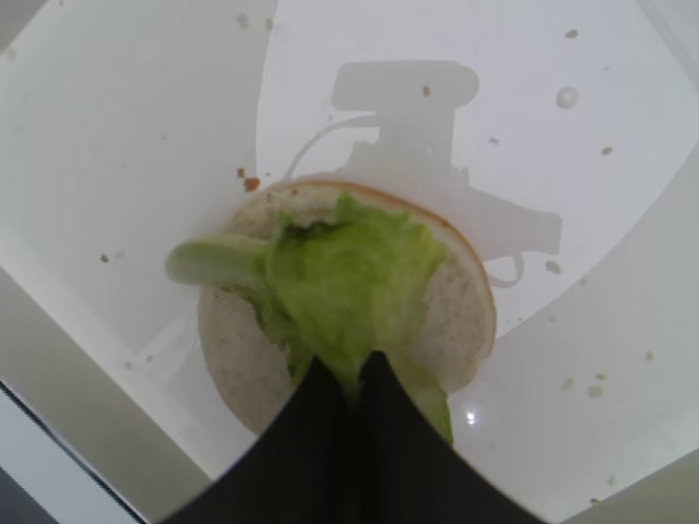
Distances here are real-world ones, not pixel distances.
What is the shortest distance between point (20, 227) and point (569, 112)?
17.4 cm

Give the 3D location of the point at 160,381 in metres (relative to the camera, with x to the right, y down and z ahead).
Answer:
(-0.067, 0.047, 0.187)

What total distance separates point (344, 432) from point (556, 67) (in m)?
0.11

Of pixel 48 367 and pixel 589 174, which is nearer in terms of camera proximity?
pixel 589 174

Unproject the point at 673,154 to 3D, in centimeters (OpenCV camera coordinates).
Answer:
(8.9, -2.5, 14.9)

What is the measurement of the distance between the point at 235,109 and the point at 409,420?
10.8 centimetres

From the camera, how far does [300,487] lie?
6.9cm

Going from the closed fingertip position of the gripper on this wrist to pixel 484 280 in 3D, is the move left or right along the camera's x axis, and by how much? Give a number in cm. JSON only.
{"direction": "right", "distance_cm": 3.8}

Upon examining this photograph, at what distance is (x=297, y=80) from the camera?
15.4 cm

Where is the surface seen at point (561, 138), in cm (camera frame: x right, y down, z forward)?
(5.9, -3.0, 15.1)

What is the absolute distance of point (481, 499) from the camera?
0.217 ft

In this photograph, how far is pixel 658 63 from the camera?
14.3 centimetres

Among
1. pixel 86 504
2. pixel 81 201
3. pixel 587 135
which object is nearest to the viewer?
pixel 587 135

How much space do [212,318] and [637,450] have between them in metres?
0.14

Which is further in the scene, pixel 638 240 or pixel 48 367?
pixel 48 367

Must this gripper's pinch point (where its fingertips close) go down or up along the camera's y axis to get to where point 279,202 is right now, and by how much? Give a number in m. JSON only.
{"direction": "up", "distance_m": 0.045}

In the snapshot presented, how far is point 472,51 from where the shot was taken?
0.483ft

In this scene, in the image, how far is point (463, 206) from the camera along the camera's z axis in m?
0.16

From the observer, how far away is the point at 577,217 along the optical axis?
0.512ft

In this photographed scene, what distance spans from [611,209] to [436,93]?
60 millimetres

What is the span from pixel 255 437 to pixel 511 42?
15.2 cm

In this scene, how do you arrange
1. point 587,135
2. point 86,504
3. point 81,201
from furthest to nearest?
1. point 86,504
2. point 81,201
3. point 587,135

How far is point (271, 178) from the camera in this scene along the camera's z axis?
16.2 centimetres

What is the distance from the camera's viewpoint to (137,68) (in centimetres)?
15.8

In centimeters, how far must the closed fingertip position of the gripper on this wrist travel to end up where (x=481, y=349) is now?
5.3

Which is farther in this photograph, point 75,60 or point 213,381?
point 213,381

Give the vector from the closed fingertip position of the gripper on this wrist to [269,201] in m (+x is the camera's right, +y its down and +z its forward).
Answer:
(-0.024, -0.046, 0.033)
